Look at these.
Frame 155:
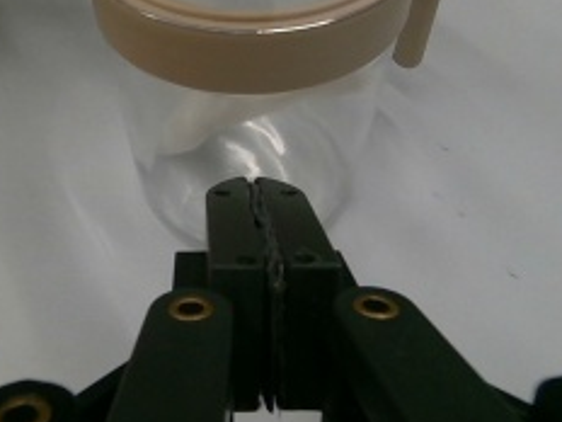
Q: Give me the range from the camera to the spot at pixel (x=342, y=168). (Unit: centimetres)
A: Maybe 20.1 centimetres.
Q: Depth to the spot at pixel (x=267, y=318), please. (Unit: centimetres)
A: Maybe 8.0 centimetres.
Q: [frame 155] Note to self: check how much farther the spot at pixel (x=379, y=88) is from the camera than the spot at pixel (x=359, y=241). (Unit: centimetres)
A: My estimate is 4.0 centimetres.
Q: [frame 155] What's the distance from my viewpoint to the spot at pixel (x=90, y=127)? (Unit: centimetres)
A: Looks like 20.5 centimetres.
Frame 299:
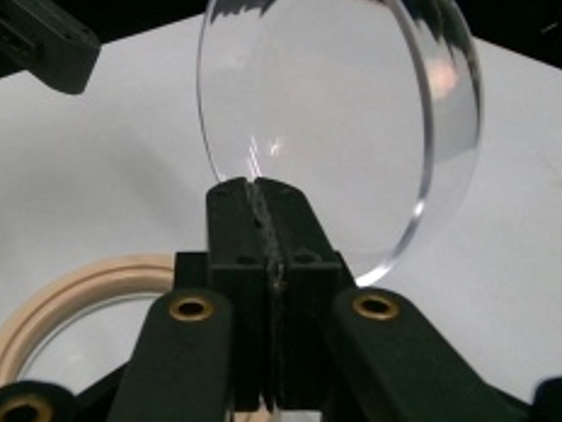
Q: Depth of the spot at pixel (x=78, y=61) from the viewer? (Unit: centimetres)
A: Maybe 18.9 centimetres.
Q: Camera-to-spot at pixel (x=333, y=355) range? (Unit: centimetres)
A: 7.2 centimetres, roughly.
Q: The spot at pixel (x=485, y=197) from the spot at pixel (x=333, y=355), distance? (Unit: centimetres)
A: I get 27.2 centimetres.
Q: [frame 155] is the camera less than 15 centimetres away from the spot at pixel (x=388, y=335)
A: yep
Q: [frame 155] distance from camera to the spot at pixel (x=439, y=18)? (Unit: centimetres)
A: Roughly 25.5 centimetres from the viewpoint.
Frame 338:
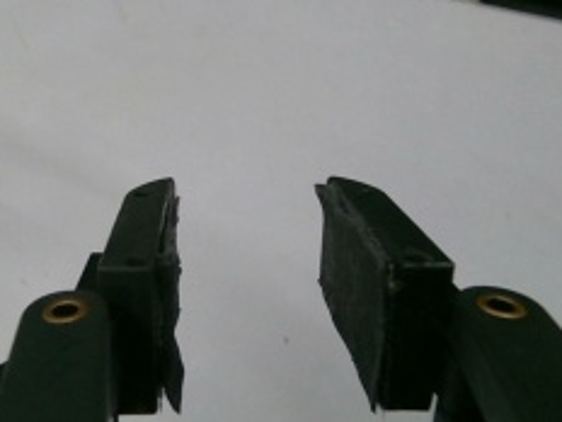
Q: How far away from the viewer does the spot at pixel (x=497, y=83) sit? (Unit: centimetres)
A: Looks like 31.3 centimetres.
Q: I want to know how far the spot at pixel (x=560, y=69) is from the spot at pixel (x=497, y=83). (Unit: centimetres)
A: Around 4.1 centimetres, point to point.
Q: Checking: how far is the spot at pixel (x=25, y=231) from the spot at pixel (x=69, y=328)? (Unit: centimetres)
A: 19.9 centimetres or so.
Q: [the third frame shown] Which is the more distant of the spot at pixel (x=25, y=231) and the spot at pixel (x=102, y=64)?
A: The spot at pixel (x=102, y=64) sits farther back.
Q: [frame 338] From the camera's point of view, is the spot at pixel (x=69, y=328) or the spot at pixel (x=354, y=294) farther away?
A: It's the spot at pixel (x=354, y=294).
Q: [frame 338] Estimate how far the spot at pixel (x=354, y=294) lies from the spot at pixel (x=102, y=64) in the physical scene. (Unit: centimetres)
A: Around 28.7 centimetres.
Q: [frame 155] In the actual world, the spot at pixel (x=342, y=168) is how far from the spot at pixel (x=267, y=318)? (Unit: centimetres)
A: approx 12.7 centimetres
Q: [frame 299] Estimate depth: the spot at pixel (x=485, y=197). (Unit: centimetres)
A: Looks like 32.0 centimetres.
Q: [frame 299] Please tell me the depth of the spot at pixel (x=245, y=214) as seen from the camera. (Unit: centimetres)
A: Roughly 9.6 centimetres.
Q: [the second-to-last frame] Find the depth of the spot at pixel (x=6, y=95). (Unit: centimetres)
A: 41.3 centimetres from the camera.
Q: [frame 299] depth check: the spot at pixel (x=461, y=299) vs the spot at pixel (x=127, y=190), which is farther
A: Farther: the spot at pixel (x=127, y=190)
